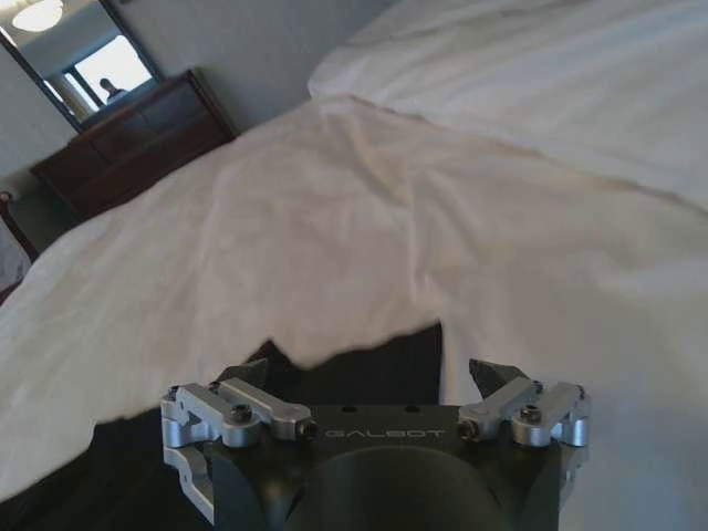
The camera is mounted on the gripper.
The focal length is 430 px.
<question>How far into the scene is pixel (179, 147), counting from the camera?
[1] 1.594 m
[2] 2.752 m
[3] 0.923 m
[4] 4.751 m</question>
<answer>2</answer>
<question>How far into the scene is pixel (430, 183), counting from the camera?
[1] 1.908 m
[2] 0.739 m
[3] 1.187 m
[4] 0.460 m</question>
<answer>4</answer>
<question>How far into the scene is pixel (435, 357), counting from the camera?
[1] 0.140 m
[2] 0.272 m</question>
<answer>2</answer>
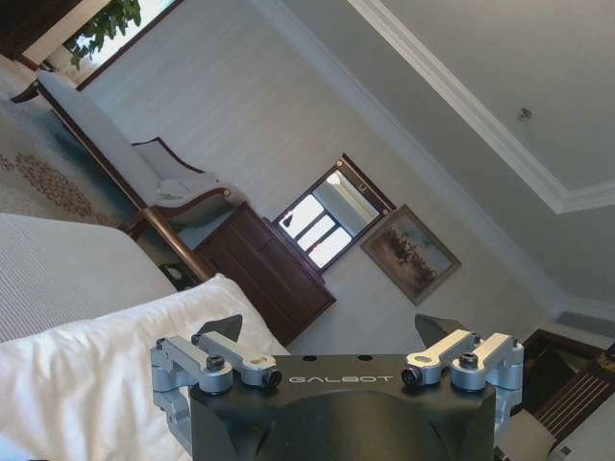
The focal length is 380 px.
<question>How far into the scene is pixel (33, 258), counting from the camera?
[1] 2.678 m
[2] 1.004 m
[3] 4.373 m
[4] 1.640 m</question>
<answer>2</answer>
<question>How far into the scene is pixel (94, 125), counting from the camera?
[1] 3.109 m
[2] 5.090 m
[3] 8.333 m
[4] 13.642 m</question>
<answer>1</answer>
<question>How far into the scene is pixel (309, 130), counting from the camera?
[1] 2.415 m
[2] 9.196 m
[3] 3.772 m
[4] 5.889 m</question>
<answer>3</answer>
